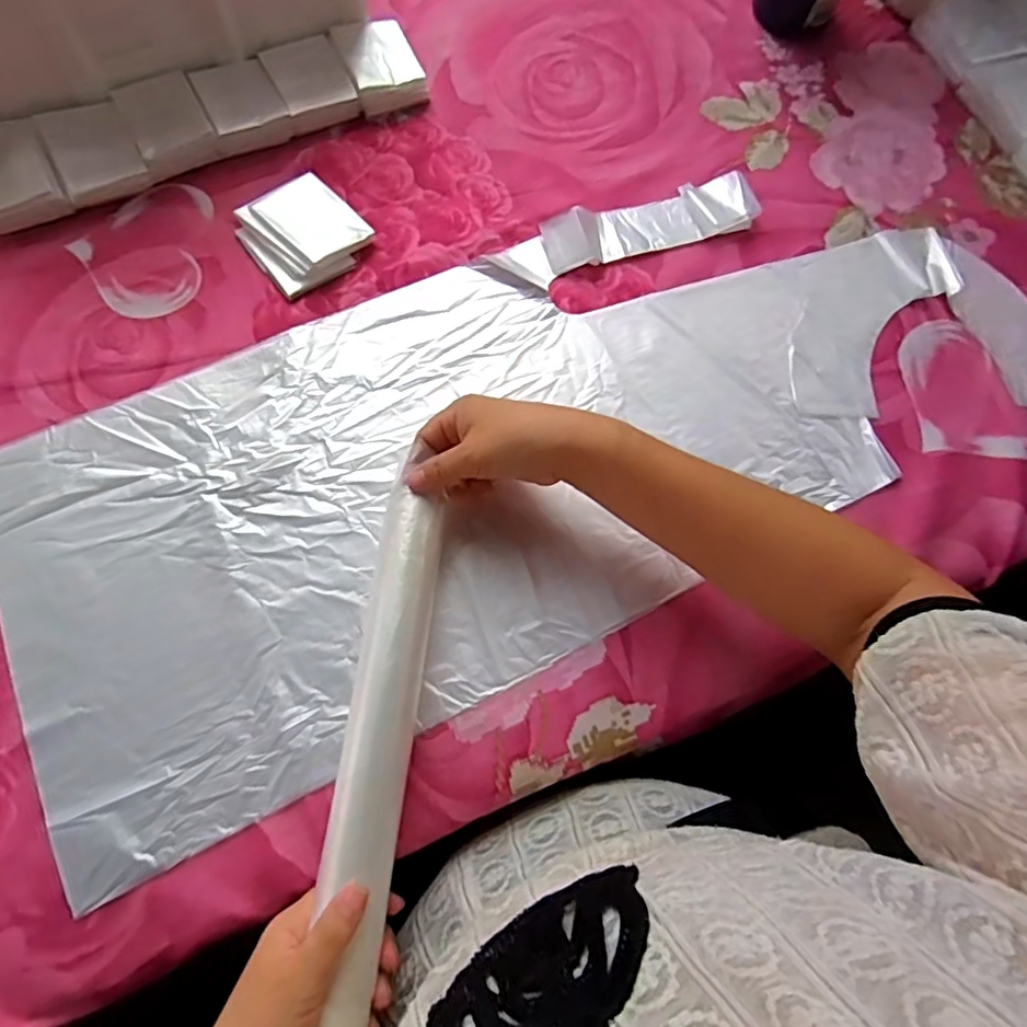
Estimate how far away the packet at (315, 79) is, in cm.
57.0
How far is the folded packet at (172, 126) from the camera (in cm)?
54.8
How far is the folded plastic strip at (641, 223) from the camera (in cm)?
53.2
